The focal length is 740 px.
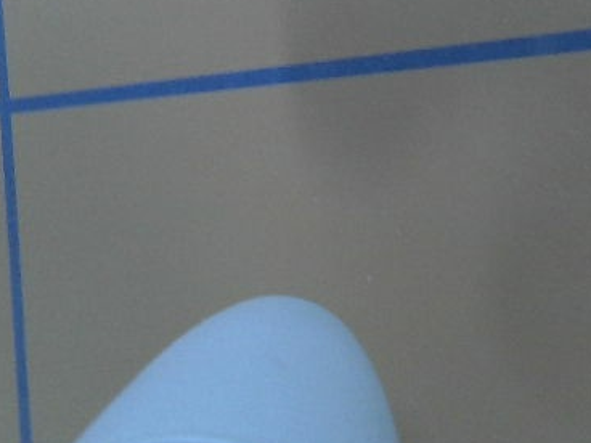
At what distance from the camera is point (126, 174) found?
1.518 ft

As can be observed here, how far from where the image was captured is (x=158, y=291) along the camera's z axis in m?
0.462

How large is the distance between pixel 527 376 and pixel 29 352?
322mm

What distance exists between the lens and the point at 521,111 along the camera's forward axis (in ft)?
1.164

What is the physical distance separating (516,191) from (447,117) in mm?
51

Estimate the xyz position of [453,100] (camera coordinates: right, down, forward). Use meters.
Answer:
(0.080, -0.061, 0.369)

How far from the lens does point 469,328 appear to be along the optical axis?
1.240ft

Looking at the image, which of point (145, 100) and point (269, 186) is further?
point (145, 100)

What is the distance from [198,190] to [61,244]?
0.358 ft

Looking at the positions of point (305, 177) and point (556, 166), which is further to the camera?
point (305, 177)

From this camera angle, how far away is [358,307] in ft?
1.326

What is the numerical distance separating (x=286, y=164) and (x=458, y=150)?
0.323ft

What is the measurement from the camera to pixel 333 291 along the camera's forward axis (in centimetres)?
41.0

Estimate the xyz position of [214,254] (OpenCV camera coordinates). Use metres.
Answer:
(-0.047, 0.019, 0.442)

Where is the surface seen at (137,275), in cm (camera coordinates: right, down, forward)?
(-9.7, 3.2, 46.7)

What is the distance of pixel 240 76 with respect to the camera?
421 millimetres

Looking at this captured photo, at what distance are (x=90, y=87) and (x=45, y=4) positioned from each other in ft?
0.215

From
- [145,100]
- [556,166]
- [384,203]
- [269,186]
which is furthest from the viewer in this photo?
[145,100]

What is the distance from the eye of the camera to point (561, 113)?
0.347 metres

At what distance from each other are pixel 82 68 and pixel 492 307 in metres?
0.288

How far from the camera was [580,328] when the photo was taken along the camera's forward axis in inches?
13.95

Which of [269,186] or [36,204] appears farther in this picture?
[36,204]

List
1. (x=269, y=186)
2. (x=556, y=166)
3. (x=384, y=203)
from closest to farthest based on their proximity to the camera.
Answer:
(x=556, y=166) → (x=384, y=203) → (x=269, y=186)
